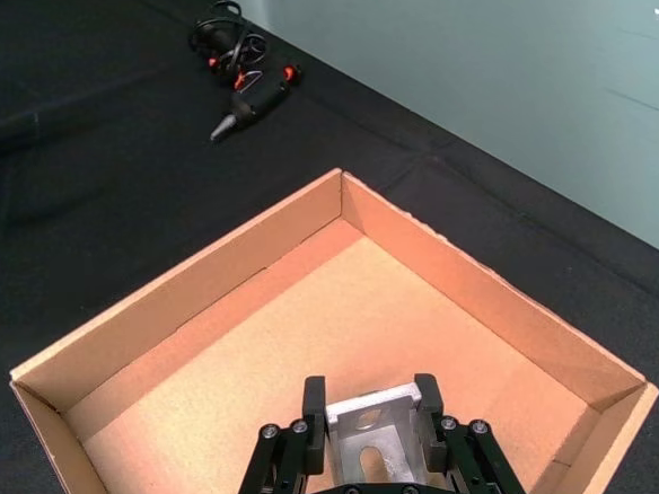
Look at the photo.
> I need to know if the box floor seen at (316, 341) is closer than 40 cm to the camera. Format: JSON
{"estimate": true}
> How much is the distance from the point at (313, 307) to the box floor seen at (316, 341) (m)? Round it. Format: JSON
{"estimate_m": 0.02}
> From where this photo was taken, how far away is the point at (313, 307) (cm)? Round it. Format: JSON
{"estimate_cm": 26}
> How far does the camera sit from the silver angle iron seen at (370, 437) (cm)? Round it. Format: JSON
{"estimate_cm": 16}
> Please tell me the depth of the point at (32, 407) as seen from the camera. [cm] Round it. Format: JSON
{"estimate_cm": 19}
